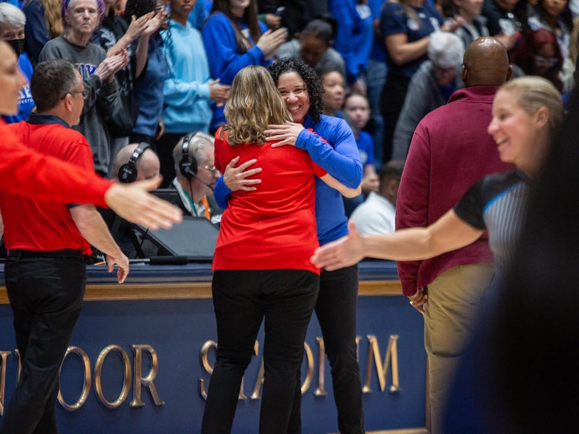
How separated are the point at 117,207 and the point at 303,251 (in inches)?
93.2

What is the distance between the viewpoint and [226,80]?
12062 mm

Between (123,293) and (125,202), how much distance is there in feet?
13.0

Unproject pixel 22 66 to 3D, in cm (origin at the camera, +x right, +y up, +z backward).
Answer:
(-146, 82, -980)

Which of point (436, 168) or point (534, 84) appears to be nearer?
point (534, 84)

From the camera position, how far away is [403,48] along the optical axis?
567 inches

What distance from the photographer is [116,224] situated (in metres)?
9.46

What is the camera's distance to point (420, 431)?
1037 centimetres

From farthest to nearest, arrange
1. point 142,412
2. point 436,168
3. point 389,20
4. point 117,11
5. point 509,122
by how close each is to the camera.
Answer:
1. point 389,20
2. point 117,11
3. point 142,412
4. point 436,168
5. point 509,122

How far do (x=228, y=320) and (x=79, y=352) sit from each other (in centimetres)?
158

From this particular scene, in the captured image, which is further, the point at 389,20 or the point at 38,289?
the point at 389,20

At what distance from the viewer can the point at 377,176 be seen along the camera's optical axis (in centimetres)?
1403

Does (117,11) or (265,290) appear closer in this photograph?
(265,290)

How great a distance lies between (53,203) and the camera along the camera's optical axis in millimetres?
7477

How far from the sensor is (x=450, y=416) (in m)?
3.56

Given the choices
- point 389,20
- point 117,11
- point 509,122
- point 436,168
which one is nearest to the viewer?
point 509,122

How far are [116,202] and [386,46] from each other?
9.78m

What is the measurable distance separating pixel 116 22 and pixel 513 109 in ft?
20.0

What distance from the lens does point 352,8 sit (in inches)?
583

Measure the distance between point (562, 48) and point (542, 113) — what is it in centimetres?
1111

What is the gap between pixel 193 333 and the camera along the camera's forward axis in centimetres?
930

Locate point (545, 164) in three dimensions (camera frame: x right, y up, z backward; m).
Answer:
(0.40, 0.08, -2.81)

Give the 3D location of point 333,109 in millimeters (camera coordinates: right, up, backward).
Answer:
(295, 727, -12086)
